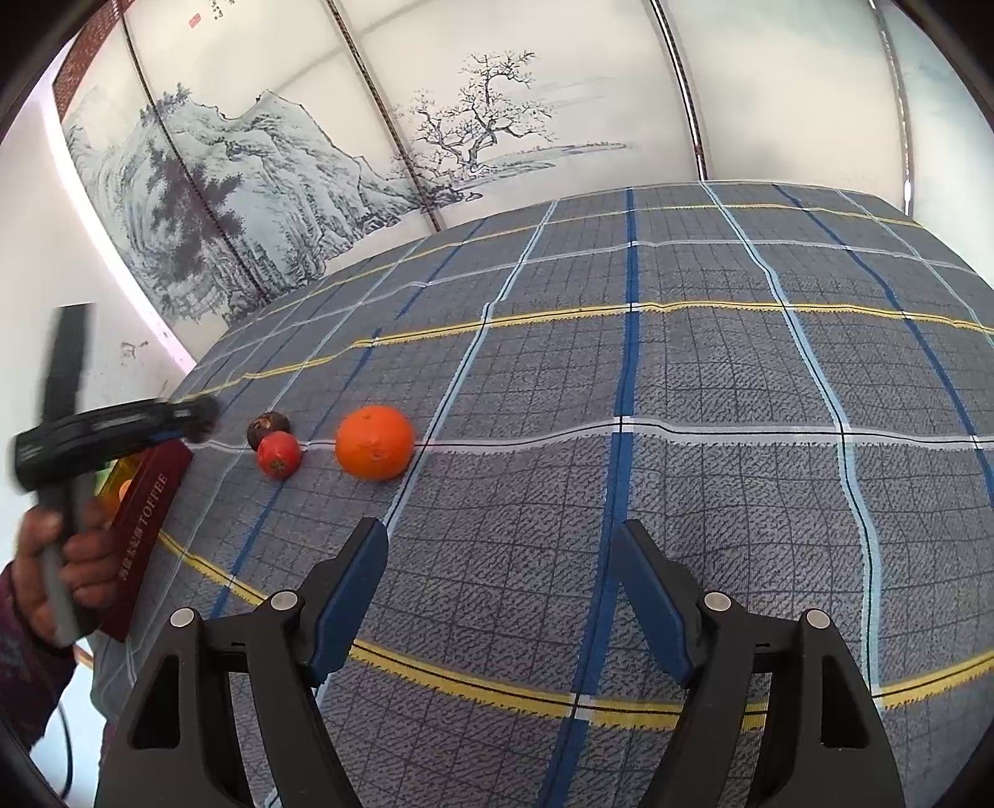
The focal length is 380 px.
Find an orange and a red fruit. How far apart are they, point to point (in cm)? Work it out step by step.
Orange: pixel (374, 439), depth ≈ 17.7 cm
Red fruit: pixel (278, 455), depth ≈ 21.6 cm
Offset in the image plane ≈ 8.3 cm
Depth offset = 21.6 - 17.7 = 3.9 cm
Straight-line distance = √(offset in the image plane² + depth offset²) = √(8.3² + 3.9²) = 9.2 cm
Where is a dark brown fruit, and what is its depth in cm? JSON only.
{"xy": [271, 422], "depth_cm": 25.6}
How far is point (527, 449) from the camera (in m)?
0.177
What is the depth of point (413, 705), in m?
0.109
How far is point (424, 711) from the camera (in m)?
0.106
